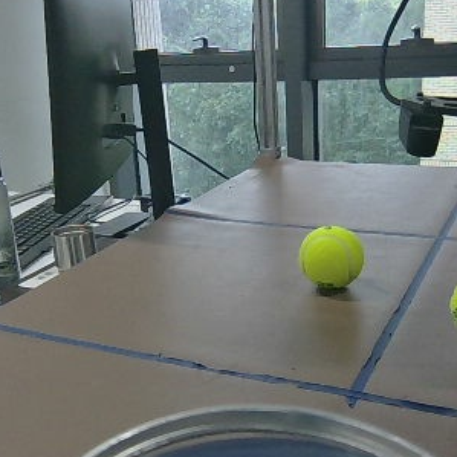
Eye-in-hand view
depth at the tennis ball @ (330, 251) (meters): 0.73
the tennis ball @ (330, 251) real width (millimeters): 66
